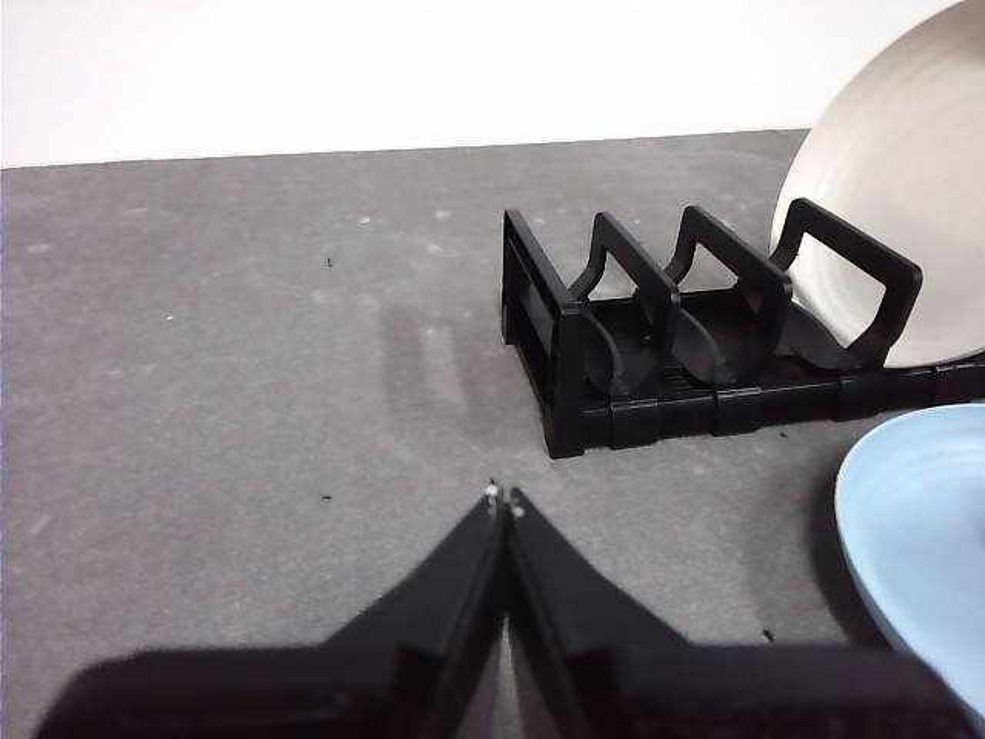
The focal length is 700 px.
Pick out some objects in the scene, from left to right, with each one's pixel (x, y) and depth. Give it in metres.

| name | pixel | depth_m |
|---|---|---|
| black dish rack | [614, 357] | 0.346 |
| white plate | [899, 154] | 0.402 |
| light blue plate | [910, 494] | 0.298 |

